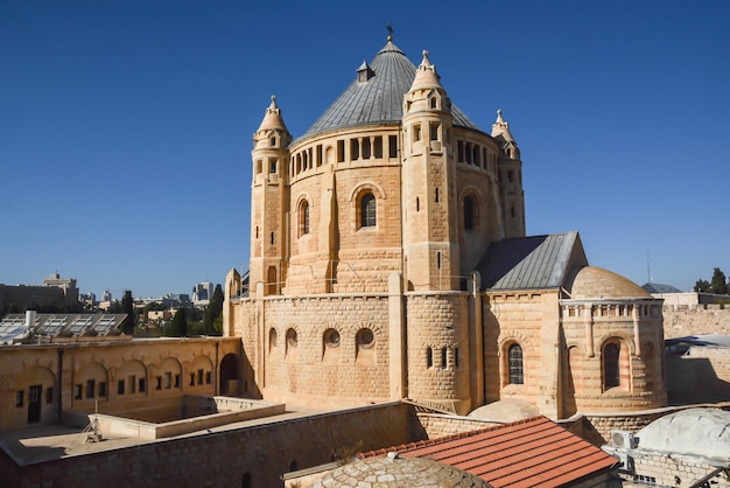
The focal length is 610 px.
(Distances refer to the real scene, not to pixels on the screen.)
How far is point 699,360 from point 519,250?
13.6m

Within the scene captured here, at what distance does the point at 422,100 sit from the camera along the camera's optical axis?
32.5 metres

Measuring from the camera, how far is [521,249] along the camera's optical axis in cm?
3359

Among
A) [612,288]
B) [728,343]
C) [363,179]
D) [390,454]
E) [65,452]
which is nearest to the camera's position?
[390,454]

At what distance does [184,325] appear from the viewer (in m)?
56.1

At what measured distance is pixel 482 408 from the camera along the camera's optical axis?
97.4 ft

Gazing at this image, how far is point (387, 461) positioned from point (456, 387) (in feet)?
66.7

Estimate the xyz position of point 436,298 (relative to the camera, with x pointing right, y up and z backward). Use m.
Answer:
(3.59, -2.71, -30.45)

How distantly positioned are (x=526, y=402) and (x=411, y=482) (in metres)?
21.4

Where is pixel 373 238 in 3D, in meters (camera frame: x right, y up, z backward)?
(0.50, 0.30, -34.81)

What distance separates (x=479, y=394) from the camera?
3070cm

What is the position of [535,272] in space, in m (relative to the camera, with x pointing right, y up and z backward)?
(8.77, -1.47, -31.27)

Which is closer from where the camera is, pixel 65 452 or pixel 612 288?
pixel 65 452

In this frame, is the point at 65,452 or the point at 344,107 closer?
the point at 65,452

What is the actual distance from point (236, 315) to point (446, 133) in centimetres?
1879

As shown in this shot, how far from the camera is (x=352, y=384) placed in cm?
3203

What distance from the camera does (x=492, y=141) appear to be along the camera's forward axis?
3756cm

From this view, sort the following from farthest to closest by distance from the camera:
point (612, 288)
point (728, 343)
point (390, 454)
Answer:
point (728, 343) > point (612, 288) > point (390, 454)

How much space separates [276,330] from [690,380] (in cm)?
2488

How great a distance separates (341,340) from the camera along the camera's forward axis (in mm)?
32562

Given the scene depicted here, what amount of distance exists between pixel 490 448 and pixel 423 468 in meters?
9.87

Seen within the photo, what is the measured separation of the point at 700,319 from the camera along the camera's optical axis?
49.9 m
